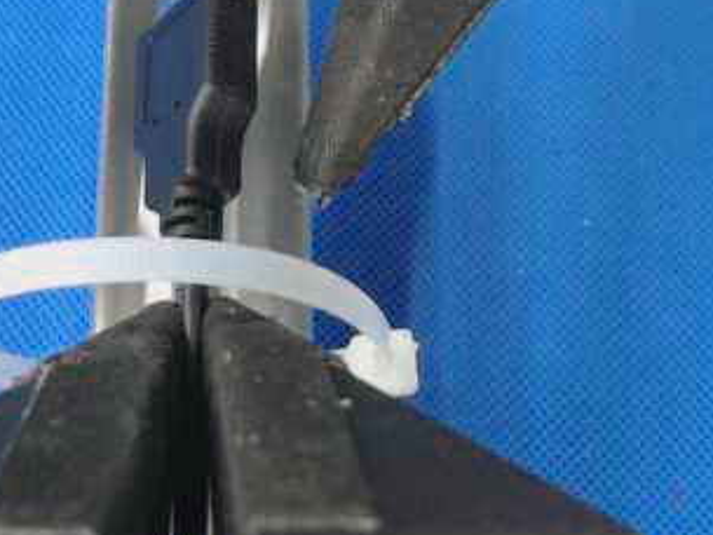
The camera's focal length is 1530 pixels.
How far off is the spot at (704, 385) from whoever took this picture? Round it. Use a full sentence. The spot at (704, 385) sits 9 inches from the camera.
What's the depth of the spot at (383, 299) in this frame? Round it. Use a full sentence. By my estimate, the spot at (383, 299) is 9 inches from the camera.
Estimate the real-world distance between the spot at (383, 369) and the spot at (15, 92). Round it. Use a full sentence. Between the spot at (383, 369) and the spot at (15, 92), the distance is 4 inches.
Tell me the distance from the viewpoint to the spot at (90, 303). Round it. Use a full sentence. The depth of the spot at (90, 303) is 9 inches.
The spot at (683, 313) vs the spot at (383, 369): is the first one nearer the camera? no
